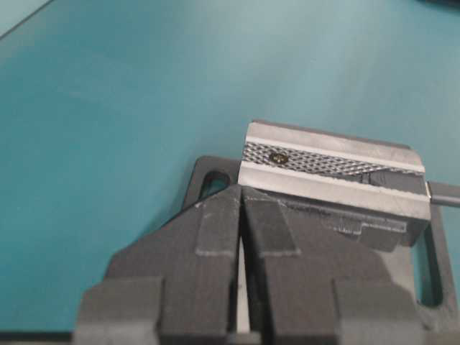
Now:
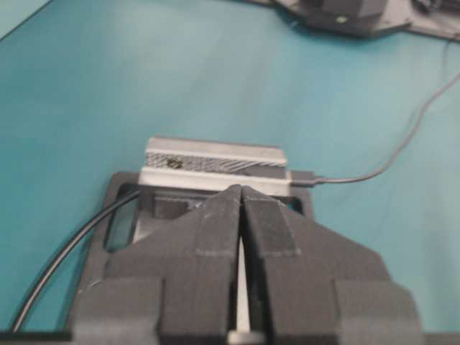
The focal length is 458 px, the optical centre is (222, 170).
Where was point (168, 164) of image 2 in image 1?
[271, 159]
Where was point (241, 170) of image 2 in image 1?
[365, 176]
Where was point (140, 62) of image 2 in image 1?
[230, 21]
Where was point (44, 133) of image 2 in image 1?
[119, 100]
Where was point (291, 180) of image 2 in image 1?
[430, 195]
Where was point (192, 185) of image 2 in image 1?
[305, 193]
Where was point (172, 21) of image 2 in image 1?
out of view
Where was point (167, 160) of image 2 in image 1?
[271, 153]
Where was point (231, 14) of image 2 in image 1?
out of view
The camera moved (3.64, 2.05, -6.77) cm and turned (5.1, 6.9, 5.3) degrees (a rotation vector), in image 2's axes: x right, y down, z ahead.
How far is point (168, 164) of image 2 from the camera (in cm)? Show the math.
Match in image 1: (271, 159)
Lens distortion: small
With the camera's turn undone = (271, 159) rotated by (-5.1, -6.9, -5.3) degrees = (216, 198)
Shift in x = 216 - 168 = 48 px
Pixels from centre = 216 - 222 = -6 px
Depth = (focal length * move right - pixels from centre * move ahead) / shift = (458 * 3.64 - (-6) * (-6.77)) / 48 = (1667.12 - 40.62) / 48 = 1626.5 / 48 = 33.9 cm
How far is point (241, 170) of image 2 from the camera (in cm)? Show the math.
Match in image 1: (365, 176)
Lens distortion: small
With the camera's turn undone = (365, 176) rotated by (-5.1, -6.9, -5.3) degrees = (309, 206)
Shift in x = 309 - 241 = 68 px
Pixels from centre = 309 - 222 = 87 px
Depth = (focal length * move right - pixels from centre * move ahead) / shift = (458 * 3.64 - 87 * (-6.77)) / 68 = (1667.12 - (-588.99)) / 68 = 2256.11 / 68 = 33.2 cm
